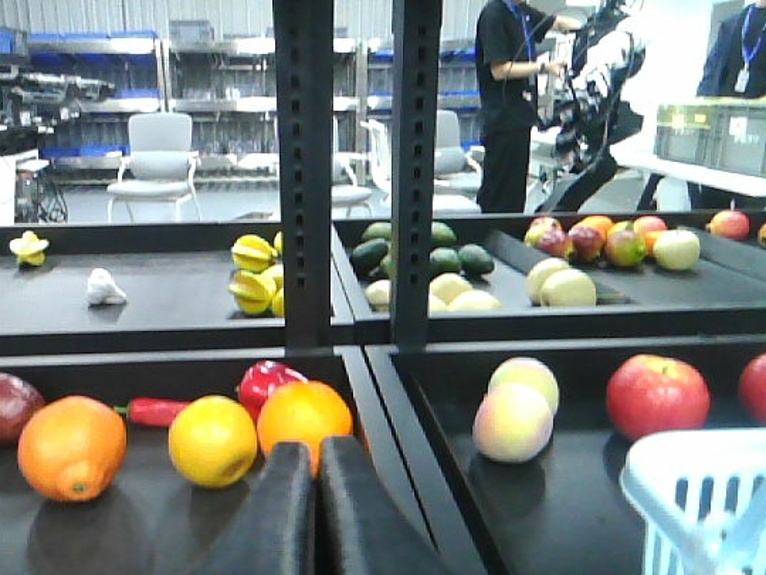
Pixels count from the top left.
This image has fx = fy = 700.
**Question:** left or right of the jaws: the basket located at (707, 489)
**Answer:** right

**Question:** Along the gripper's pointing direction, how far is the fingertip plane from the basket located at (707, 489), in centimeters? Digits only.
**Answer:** 27

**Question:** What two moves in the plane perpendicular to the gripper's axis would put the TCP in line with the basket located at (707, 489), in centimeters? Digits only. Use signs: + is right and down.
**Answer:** 25, 20

